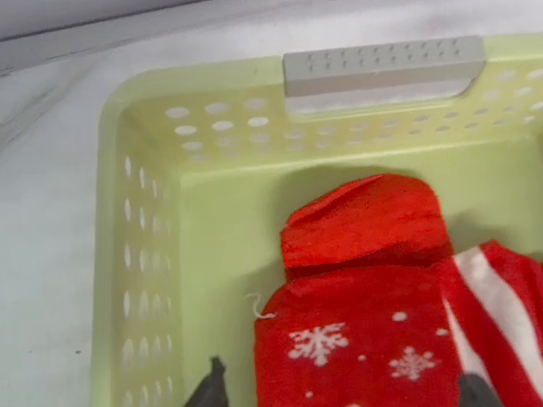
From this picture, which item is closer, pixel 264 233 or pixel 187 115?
pixel 187 115

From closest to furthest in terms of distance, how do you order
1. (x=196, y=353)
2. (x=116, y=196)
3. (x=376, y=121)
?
(x=116, y=196), (x=376, y=121), (x=196, y=353)

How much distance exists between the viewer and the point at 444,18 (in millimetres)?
277

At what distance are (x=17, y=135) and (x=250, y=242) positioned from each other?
12.8cm

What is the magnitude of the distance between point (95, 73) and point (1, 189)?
0.068 meters

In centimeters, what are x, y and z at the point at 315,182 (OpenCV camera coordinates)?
(2.3, -1.1, 26.1)

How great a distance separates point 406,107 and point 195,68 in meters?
0.091

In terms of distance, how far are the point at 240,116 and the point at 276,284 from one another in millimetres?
83

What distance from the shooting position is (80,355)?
0.835 ft

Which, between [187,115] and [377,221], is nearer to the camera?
[187,115]

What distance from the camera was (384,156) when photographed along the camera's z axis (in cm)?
26.0

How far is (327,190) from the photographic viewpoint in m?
0.260

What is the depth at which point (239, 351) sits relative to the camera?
0.250 m

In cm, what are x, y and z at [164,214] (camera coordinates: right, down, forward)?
(-4.5, 0.3, 23.5)

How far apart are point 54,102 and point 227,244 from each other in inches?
4.51

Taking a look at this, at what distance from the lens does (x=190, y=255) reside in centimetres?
25.8

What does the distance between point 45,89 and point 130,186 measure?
118 millimetres

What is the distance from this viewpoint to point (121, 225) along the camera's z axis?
18.7cm

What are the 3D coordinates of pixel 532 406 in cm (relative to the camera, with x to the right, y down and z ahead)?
(9.6, 6.9, 18.9)

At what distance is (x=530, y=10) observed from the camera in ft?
0.902

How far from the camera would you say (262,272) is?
0.836 ft

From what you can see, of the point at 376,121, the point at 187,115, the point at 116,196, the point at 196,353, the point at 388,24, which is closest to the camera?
the point at 116,196

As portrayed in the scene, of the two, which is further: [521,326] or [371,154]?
[371,154]
